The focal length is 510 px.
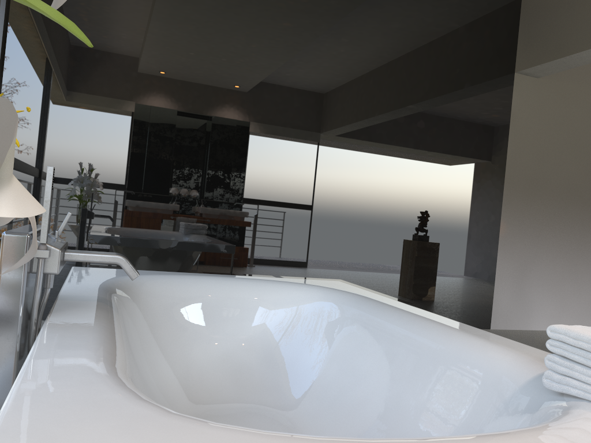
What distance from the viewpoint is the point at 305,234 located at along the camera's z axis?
12.9 feet

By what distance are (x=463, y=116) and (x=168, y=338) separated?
10.9 ft

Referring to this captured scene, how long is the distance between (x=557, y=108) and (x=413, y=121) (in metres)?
1.58

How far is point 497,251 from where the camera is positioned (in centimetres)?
458

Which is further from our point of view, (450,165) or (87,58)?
(450,165)

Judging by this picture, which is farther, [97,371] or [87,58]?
[87,58]

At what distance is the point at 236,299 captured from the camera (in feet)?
7.72

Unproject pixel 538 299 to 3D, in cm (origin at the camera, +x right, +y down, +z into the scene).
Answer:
(226, 78, 476)

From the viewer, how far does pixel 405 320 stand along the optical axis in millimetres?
1849

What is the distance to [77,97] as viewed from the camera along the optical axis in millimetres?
3346

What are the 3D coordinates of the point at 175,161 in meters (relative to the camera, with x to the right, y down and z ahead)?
(-0.84, -0.38, 3.58)

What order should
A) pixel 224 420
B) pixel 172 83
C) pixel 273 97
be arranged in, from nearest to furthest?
pixel 224 420 < pixel 172 83 < pixel 273 97

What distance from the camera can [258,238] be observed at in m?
3.80

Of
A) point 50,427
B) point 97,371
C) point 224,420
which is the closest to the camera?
point 50,427

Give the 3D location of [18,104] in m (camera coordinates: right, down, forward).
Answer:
(-1.75, -0.71, 3.23)

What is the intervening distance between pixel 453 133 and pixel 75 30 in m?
4.39

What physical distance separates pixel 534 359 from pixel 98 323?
3.69 feet

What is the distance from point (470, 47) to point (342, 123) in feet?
4.64

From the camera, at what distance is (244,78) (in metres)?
3.73

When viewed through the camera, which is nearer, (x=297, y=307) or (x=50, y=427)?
(x=50, y=427)

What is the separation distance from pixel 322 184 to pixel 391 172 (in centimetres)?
62

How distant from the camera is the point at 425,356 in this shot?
165 cm

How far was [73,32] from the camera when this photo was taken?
0.28 metres
